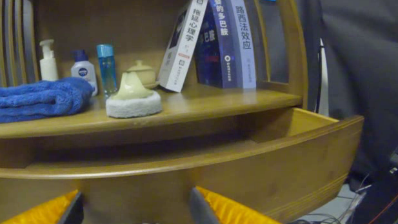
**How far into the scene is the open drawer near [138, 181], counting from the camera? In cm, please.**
13.7 cm.

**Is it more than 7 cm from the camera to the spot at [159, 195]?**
Yes.

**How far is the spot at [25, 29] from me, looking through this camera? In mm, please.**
389 mm.

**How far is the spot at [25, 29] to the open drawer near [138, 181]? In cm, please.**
I'd say 58.0 cm.

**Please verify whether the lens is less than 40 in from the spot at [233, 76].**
Yes.

